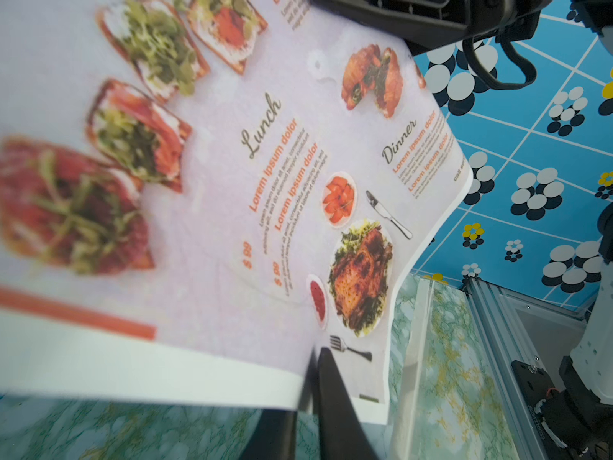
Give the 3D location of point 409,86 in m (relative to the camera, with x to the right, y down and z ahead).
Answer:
(0.054, -0.071, 0.133)

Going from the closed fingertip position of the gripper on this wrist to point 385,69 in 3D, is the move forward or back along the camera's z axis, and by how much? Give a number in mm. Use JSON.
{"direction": "forward", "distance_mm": 25}

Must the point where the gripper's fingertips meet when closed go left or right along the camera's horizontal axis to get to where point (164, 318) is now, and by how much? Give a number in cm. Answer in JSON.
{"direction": "left", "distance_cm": 2.9}

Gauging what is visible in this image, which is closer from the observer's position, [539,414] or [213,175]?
[213,175]

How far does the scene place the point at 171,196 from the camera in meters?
0.064

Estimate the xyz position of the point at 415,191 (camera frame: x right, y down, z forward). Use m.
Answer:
(0.071, -0.023, 0.167)

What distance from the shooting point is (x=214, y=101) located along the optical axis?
0.078 m

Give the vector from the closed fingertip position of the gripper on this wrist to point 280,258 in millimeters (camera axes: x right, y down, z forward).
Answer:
(-9, -35, 1)

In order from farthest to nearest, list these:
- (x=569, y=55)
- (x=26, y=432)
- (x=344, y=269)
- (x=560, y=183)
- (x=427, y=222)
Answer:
(x=560, y=183)
(x=569, y=55)
(x=26, y=432)
(x=427, y=222)
(x=344, y=269)

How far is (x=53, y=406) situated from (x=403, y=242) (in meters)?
0.453

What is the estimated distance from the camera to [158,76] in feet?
0.213

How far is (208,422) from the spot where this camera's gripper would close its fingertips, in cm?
34.6

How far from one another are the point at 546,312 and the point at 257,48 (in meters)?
0.913

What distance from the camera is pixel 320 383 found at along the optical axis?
7.8 cm

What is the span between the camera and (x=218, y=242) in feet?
0.241

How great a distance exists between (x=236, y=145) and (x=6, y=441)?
0.450 m

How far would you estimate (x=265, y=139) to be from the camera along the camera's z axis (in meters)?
0.095

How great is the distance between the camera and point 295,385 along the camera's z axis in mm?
73

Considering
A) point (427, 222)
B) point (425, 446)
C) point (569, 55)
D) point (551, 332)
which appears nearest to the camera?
point (427, 222)

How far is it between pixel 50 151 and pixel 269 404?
0.229 ft

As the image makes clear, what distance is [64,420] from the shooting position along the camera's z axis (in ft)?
1.047

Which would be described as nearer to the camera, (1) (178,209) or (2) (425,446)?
(1) (178,209)

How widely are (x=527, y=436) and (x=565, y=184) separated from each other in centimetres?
45.7

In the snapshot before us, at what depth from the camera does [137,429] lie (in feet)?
1.082

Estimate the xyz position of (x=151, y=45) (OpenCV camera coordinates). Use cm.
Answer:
(-4.0, -4.4, 6.3)

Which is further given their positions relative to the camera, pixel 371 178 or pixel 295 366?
pixel 371 178

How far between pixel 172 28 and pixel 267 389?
0.305 feet
